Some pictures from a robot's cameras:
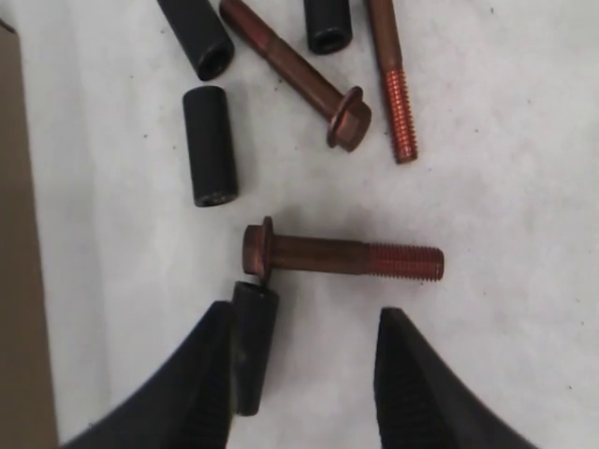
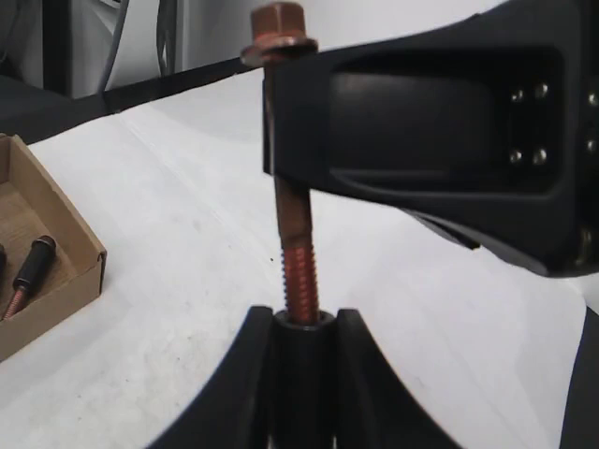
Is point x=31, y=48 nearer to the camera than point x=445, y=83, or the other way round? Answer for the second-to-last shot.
Point x=445, y=83
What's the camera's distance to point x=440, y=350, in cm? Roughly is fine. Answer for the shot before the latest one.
16 cm
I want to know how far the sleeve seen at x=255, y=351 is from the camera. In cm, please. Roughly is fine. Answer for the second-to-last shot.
15 cm
